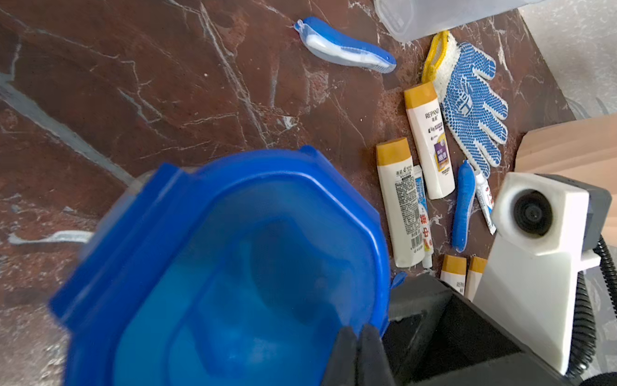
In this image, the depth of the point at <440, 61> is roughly 32.3 cm.
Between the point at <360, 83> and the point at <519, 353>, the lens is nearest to the point at <519, 353>.
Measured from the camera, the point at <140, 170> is 20.0 cm away.
